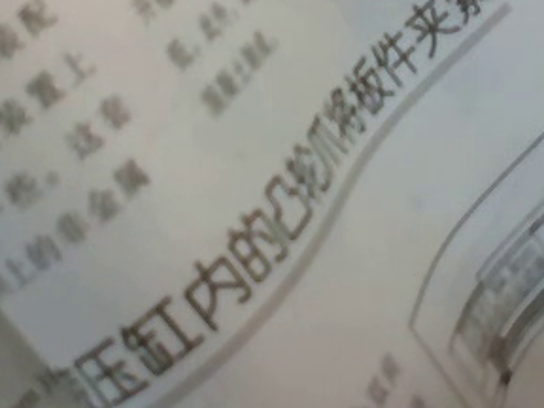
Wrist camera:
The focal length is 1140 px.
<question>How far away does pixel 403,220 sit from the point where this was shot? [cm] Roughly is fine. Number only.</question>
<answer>15</answer>
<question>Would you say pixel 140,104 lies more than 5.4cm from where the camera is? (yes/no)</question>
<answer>Yes</answer>
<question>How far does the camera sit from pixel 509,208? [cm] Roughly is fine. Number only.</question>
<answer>16</answer>
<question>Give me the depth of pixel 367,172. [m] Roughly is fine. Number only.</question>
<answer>0.15</answer>
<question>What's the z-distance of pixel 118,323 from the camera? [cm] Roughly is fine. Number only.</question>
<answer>12</answer>
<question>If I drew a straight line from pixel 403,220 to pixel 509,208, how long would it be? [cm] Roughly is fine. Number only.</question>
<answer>2</answer>
